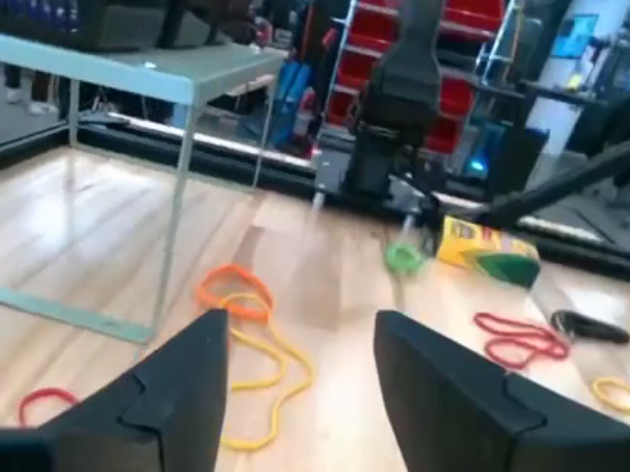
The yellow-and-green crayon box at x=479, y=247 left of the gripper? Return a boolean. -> False
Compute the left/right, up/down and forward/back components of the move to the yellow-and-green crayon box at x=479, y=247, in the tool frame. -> 20.8 cm to the right / 11.2 cm down / 37.1 cm forward
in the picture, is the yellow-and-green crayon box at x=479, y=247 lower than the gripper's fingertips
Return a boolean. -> False
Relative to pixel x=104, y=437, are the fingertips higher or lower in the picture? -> Higher
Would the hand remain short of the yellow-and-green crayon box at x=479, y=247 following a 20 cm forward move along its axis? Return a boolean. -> True
